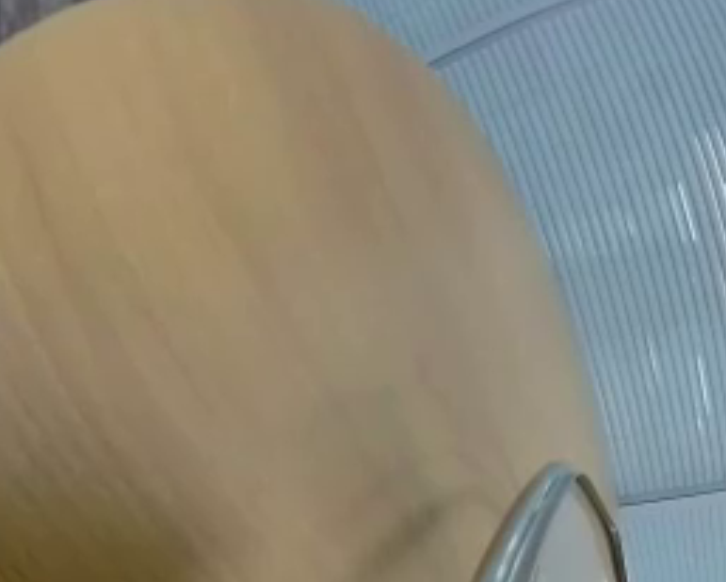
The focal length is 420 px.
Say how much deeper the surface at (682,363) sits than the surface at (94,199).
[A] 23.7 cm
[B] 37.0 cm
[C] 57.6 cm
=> [C] 57.6 cm
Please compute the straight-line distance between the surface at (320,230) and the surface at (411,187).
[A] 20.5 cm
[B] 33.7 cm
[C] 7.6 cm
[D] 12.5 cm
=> [D] 12.5 cm
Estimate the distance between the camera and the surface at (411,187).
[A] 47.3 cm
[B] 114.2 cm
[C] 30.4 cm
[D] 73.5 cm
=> [C] 30.4 cm
